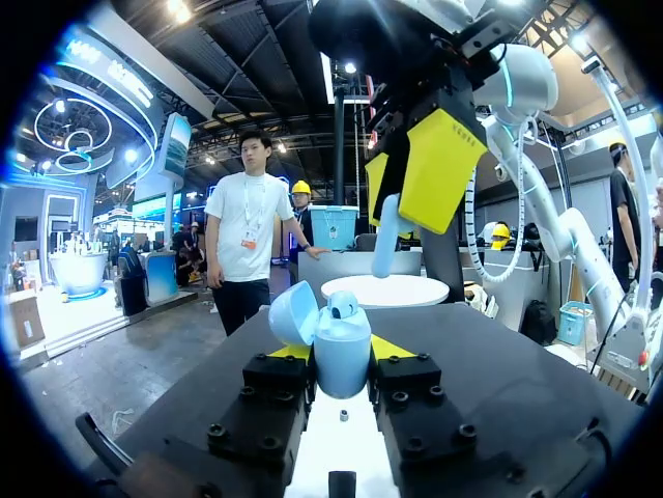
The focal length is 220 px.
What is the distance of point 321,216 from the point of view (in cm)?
153.8

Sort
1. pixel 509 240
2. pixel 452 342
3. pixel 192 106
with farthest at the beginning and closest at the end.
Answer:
pixel 192 106 → pixel 509 240 → pixel 452 342

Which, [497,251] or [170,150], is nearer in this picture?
[497,251]

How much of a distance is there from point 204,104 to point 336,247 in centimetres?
372.1

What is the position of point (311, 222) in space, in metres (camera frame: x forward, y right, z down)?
(1.556, -0.218, -0.227)

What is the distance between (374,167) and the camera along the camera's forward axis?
0.098m

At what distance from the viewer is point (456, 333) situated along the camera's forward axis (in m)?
0.430

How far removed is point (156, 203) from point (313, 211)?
547.5cm

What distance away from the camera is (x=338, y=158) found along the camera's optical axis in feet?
9.549

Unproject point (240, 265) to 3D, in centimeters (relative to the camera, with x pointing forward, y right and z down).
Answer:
(96.1, -47.9, 5.2)

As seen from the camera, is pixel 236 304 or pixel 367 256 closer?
pixel 236 304

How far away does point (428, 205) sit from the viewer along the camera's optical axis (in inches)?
2.63

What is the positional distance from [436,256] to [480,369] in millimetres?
977

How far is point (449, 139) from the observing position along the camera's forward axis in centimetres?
5.8

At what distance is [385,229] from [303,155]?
6.849 meters

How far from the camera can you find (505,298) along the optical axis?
1.657 metres

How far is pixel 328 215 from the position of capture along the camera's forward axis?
153.9 cm
